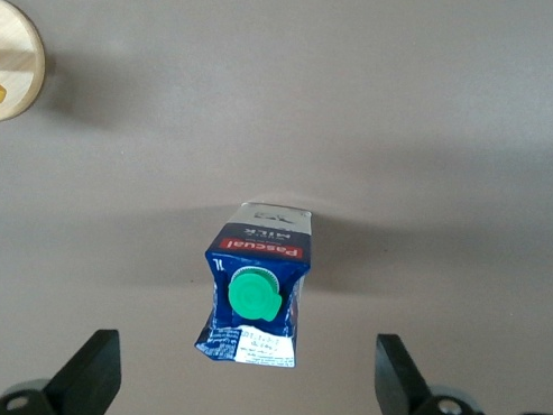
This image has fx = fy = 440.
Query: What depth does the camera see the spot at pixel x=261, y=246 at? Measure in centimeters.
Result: Around 31.3 cm.
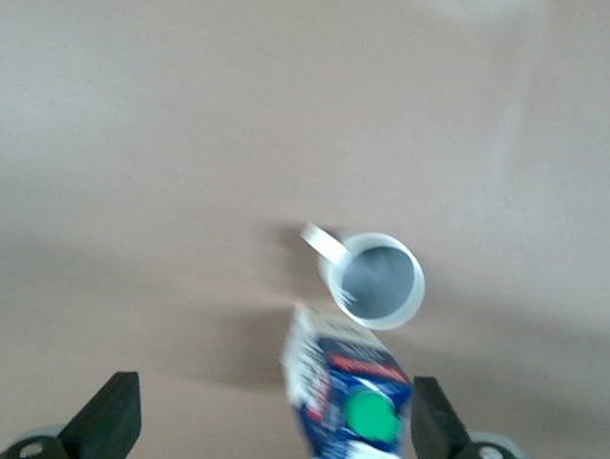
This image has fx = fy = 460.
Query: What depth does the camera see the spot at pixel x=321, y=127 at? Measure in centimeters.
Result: Around 49.8 cm.
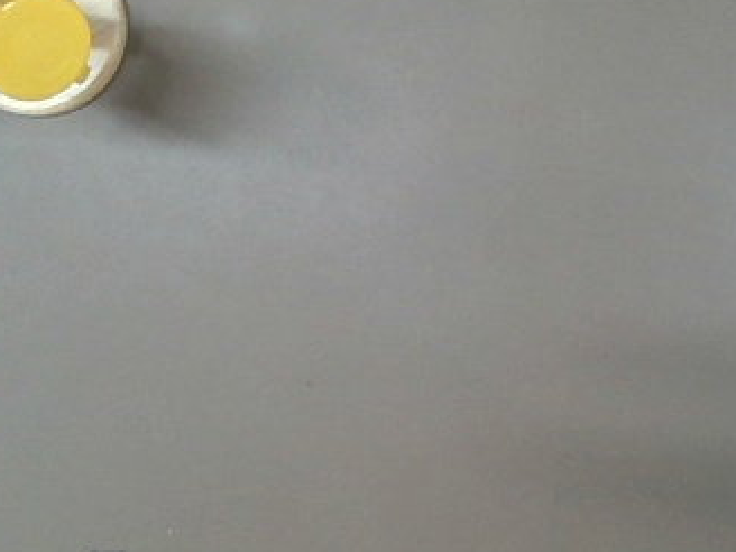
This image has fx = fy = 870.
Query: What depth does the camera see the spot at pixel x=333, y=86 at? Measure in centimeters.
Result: Around 63.5 cm.
